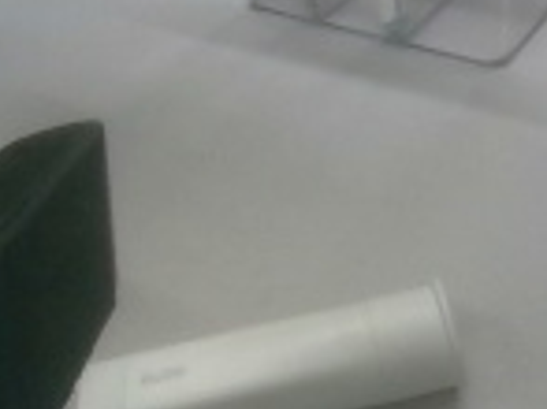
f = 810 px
Camera-to-spot at pixel (228,72) range, in cm? Roughly is fine. Say it as you would aloud.
Thirty-two centimetres.
Can you tell how far the spot at pixel (213,314) is from the camera, in cm? Roughly is fine. Say it as you would aloud.
Twenty-three centimetres.
distance from the spot at pixel (169,373) to the spot at pixel (228,72), in cm? Roughly is fine. Say it as you would aloud.
Sixteen centimetres.
I'm wondering how far the spot at pixel (213,314) is from the spot at pixel (522,336). Measure in cm. Roughly is fine. Say it as you would aloud.
Eight centimetres.
In terms of distance from the camera, does the spot at pixel (530,65) exceed the spot at pixel (292,395)?
Yep.
How far is the spot at pixel (359,325) from the spot at pixel (530,65), in cm? Roughly is fine. Say it as you would aloud.
Fifteen centimetres.
Please report the distance between the lens and the spot at pixel (359,325). Measure in cm. Roughly is fine. Say it as you would aloud.
Nineteen centimetres.
Is the gap between the camera and the spot at pixel (522,336) smaller than 8 centimetres?
Nope.
